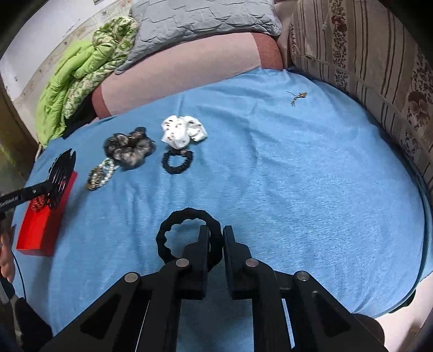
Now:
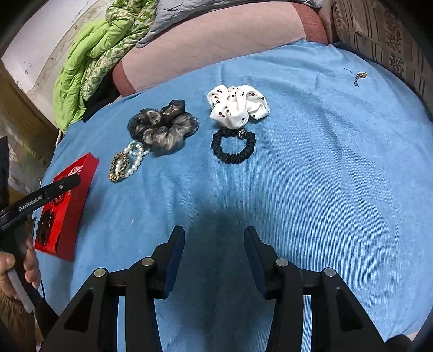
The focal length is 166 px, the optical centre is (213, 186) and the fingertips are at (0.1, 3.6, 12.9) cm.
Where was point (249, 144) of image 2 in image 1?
[187, 159]
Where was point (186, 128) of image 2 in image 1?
[146, 149]
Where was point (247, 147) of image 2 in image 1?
[185, 162]
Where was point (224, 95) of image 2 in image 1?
[174, 124]
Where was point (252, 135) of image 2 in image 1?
[190, 153]
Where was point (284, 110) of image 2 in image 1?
[218, 133]
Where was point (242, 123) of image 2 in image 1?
[184, 144]
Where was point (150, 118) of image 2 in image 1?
[120, 140]
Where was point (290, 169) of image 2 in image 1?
[215, 175]
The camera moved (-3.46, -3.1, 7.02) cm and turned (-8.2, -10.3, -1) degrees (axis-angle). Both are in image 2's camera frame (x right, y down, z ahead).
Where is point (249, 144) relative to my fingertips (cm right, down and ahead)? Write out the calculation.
Same point in image 1: (187, 159)
Lens distortion: small
Without the rotation = (187, 159) rotated by (8.2, 10.3, 1) degrees = (217, 134)
Parallax in x = 217 - 249 = -32 px
Pixels from centre = 217 - 213 = 4 px
Depth = (focal length * move right - pixels from centre * move ahead) / parallax = (166 * (-3.46) - 4 * 7.02) / (-32) = (-574.36 - 28.08) / (-32) = -602.44 / (-32) = 18.8 cm
Right of the camera: about 4.2 cm
Down from the camera: about -5.0 cm
Offset = (right, down, depth) - fingertips = (4.2, -5.0, 18.8) - (0.1, 3.6, 12.9) = (4.1, -8.6, 5.9) cm
Between the fingers? no
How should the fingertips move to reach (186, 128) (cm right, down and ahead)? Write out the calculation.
Same point in image 1: (146, 149)
Lens distortion: small
Without the rotation = (146, 149) rotated by (8.2, 10.3, 1) degrees = (178, 125)
Parallax in x = 178 - 186 = -8 px, too small to triangulate
Depth by eye: about 22.3 cm
Right of the camera: about -3.8 cm
Down from the camera: about -8.3 cm
Offset = (right, down, depth) - fingertips = (-3.8, -8.3, 22.3) - (0.1, 3.6, 12.9) = (-3.9, -11.9, 9.4) cm
Between the fingers? no
